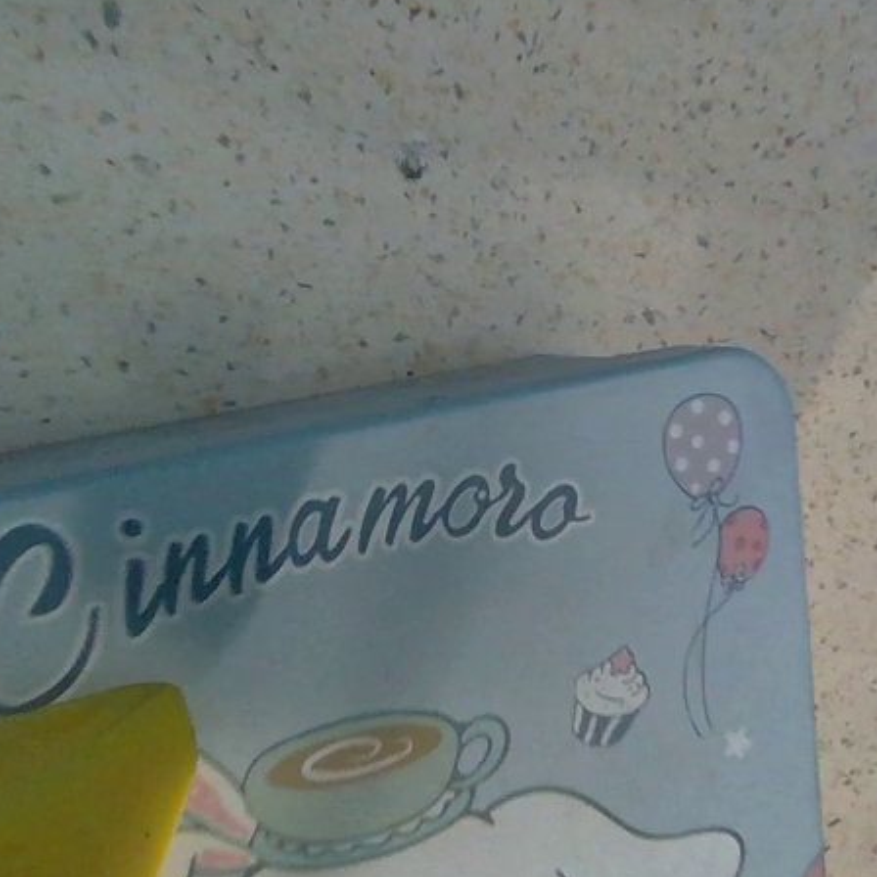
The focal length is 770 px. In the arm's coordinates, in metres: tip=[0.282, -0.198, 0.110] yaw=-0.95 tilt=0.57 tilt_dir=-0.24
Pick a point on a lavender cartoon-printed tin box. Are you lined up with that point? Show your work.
Lavender cartoon-printed tin box: at (474, 619)
Where the gripper would land: (477, 662)
Gap right in the image ≈ 0.000 m
Gap up in the image ≈ 0.006 m
Image right, in the arm's axes = (cos(yaw), sin(yaw)) = (cos(-0.95), sin(-0.95)) = (0.582, -0.813)
Image up, in the arm's axes = (-sin(yaw), cos(yaw)) = (0.813, 0.582)
Move = gap right * image right + gap up * image up = 0.000 * (0.582, -0.813) + 0.006 * (0.813, 0.582) = (0.005, 0.003) m
Target = tip + move = (0.282, -0.198) + (0.005, 0.003) = (0.287, -0.195) m
Length of the move = sqrt(0.005^2 + 0.003^2) = 0.006 m
Lined up (within 0.02 m)? 0.006 < 0.02, so yes
